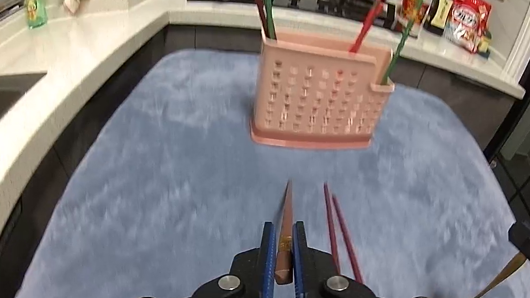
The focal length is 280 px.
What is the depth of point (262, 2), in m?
0.295
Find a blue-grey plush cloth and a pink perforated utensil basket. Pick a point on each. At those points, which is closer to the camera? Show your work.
Blue-grey plush cloth: at (172, 191), depth ≈ 29.5 cm
Pink perforated utensil basket: at (321, 94), depth ≈ 33.5 cm
Compare the depths: 29.5 < 33.5
Closer to the camera: blue-grey plush cloth
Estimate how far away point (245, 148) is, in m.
0.364
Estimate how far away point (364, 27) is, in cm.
32.9
